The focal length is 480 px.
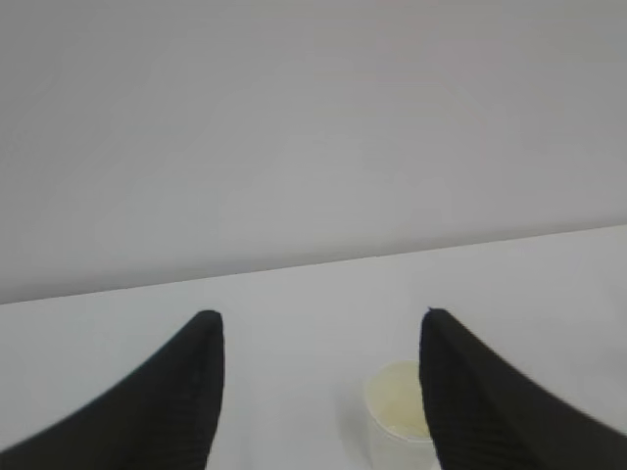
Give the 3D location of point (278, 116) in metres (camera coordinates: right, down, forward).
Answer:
(-0.037, -0.110, 0.516)

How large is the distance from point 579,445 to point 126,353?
0.524 metres

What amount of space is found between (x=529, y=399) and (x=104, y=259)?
0.603 m

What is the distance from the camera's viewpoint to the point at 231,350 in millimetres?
524

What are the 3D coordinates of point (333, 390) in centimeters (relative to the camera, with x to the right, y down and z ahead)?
(2.0, 17.1, 48.3)

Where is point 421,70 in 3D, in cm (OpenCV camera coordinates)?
(11.3, -15.5, 50.7)

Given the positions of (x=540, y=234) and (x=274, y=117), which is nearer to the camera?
(x=274, y=117)

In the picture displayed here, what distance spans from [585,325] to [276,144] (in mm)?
405

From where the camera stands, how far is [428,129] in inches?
22.05

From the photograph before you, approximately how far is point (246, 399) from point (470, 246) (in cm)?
37.1

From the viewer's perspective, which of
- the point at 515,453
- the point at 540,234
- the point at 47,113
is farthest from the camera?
the point at 540,234

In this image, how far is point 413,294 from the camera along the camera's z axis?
0.594 m

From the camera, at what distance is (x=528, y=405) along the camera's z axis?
0.251 feet

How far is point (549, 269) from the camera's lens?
630 millimetres

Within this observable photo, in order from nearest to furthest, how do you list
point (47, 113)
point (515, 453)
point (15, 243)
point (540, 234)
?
1. point (515, 453)
2. point (47, 113)
3. point (15, 243)
4. point (540, 234)

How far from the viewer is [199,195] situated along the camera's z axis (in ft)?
1.863

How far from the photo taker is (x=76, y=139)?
0.497m

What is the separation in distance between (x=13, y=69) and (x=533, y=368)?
581 mm

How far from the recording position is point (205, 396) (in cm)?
9.8

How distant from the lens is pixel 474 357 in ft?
0.302

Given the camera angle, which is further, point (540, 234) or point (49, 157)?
point (540, 234)

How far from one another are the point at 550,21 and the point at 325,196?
11.90 inches

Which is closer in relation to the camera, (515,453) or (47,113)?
(515,453)
